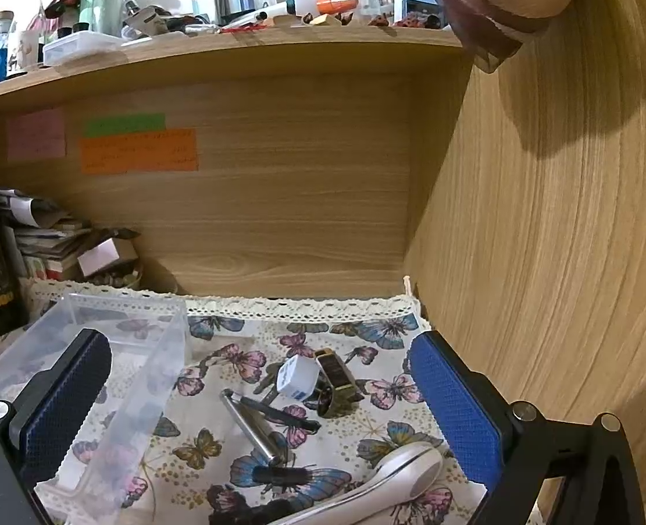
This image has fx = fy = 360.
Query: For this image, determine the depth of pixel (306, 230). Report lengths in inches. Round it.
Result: 21in
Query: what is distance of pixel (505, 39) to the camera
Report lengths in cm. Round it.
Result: 14cm
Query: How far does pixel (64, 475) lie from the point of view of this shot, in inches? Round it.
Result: 8in
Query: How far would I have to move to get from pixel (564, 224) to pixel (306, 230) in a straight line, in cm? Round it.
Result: 40cm
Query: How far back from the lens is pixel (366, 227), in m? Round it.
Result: 0.55m
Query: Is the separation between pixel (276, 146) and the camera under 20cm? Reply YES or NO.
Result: NO
